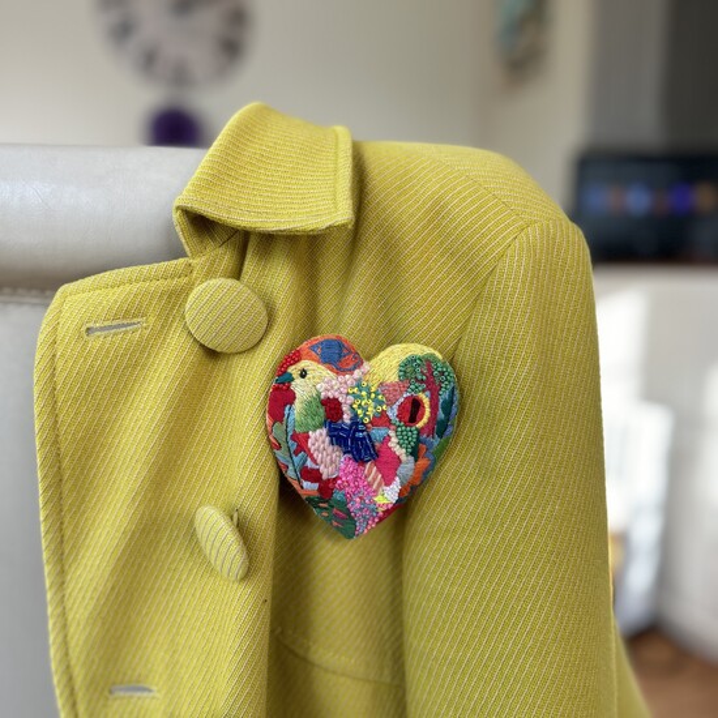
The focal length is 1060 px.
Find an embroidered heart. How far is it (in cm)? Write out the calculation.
Pixel: (360, 426)
Opposite edges: (298, 491), (434, 350)
Size in the image = sqrt((434 - 298)^2 + (491 - 350)^2) = 196 px
True size ≈ 7.7 cm
Depth = focal length * true size / size in the image = 1060 * 7.7 / 196 = 41.6 cm
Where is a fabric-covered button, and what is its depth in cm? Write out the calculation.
Pixel: (226, 315)
Opposite edges: (189, 298), (263, 333)
Size in the image = sqrt((263 - 189)^2 + (333 - 298)^2) = 82 px
True size ≈ 3.2 cm
Depth = focal length * true size / size in the image = 1060 * 3.2 / 82 = 41.4 cm
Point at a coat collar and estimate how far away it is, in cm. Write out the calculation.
Pixel: (266, 180)
Opposite edges: (172, 213), (351, 150)
Size in the image = sqrt((351 - 172)^2 + (213 - 150)^2) = 190 px
True size ≈ 7.5 cm
Depth = focal length * true size / size in the image = 1060 * 7.5 / 190 = 41.8 cm
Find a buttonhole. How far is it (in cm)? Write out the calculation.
Pixel: (112, 327)
Opposite edges: (85, 330), (142, 323)
Size in the image = sqrt((142 - 85)^2 + (330 - 323)^2) = 57 px
True size ≈ 2.3 cm
Depth = focal length * true size / size in the image = 1060 * 2.3 / 57 = 42.8 cm
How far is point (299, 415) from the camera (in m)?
0.410
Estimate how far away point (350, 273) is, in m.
0.436
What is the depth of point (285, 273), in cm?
42.4
